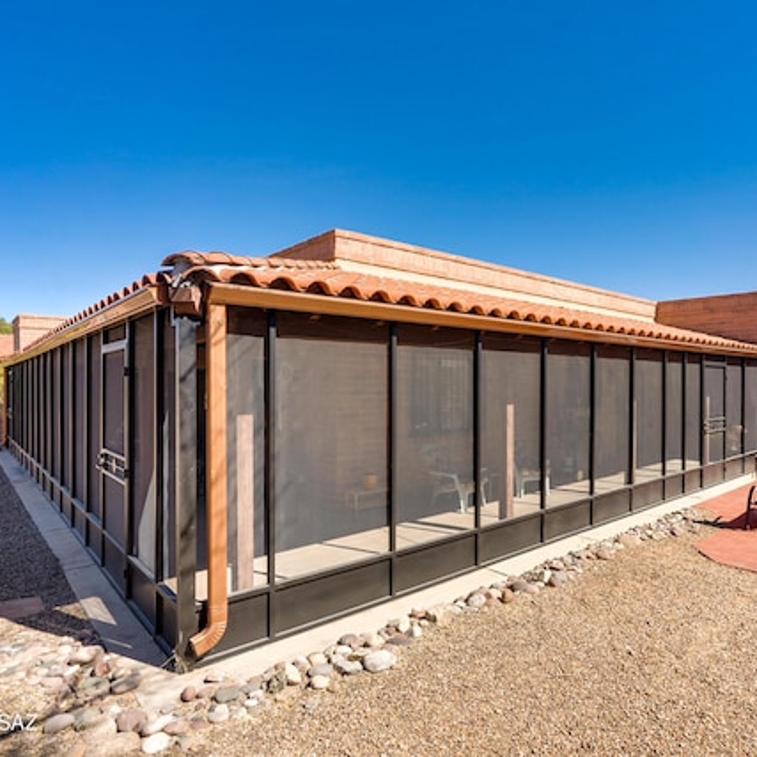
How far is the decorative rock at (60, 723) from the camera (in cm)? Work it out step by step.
Opposite edges: (42, 731), (73, 715)
Actual size ≈ 20.8 cm
Size in pixels = √((73 − 42)² + (731 − 715)²) = 35 px
Focal length ≈ 510 px
Distance from the camera = focal length × actual size ÷ size in pixels = 510 × 20.8 ÷ 35 = 303.1 cm
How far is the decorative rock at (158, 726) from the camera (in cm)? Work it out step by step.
Opposite edges: (140, 734), (175, 716)
Actual size ≈ 22.8 cm
Size in pixels = √((175 − 140)² + (734 − 716)²) = 39 px
Distance from the camera = focal length × actual size ÷ size in pixels = 510 × 22.8 ÷ 39 = 298.2 cm
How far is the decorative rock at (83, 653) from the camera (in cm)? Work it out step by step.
Opposite edges: (67, 658), (103, 653)
Actual size ≈ 27.1 cm
Size in pixels = √((103 − 67)² + (658 − 653)²) = 36 px
Distance from the camera = focal length × actual size ÷ size in pixels = 510 × 27.1 ÷ 36 = 383.9 cm
